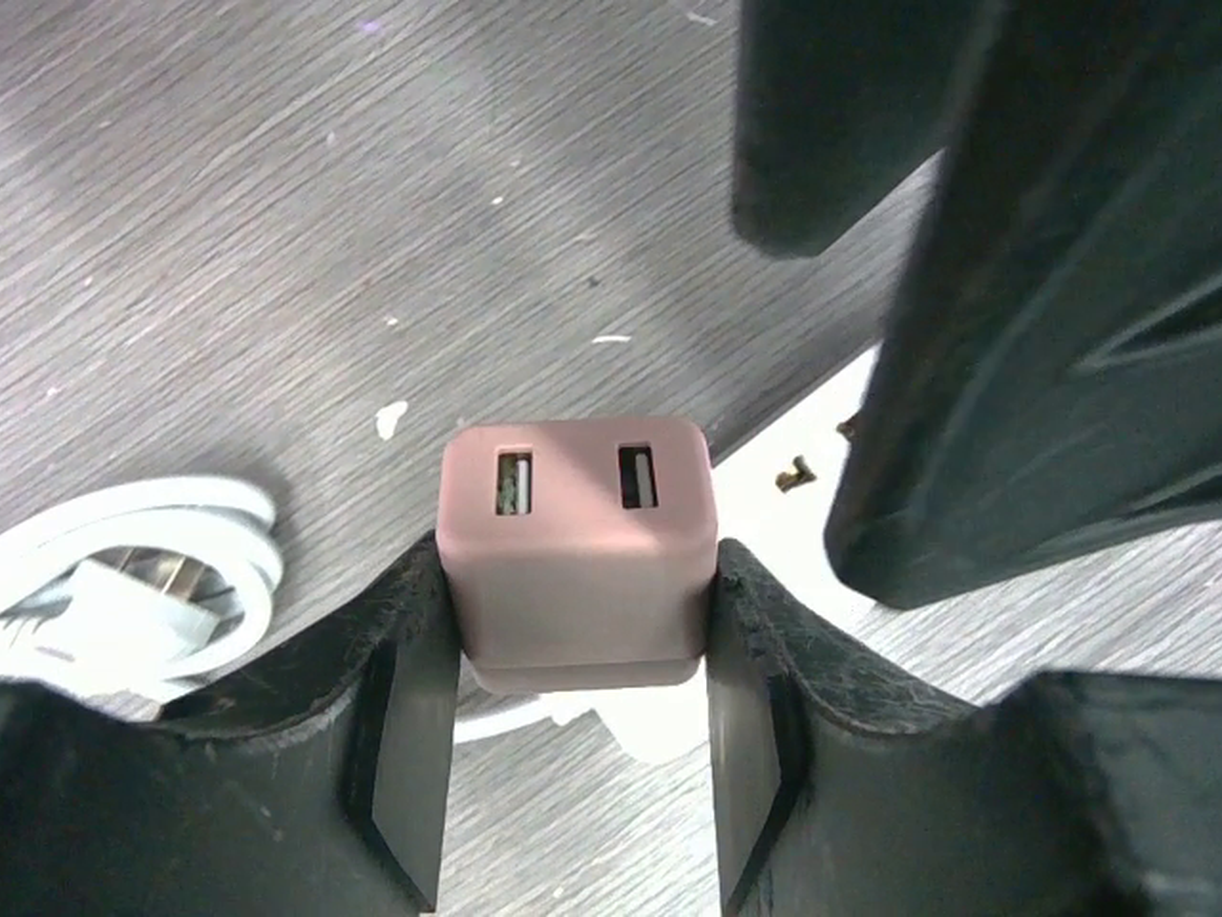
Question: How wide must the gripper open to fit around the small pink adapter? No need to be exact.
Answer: 4 centimeters.

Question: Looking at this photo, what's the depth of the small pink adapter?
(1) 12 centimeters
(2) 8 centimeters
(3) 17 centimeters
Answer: 1

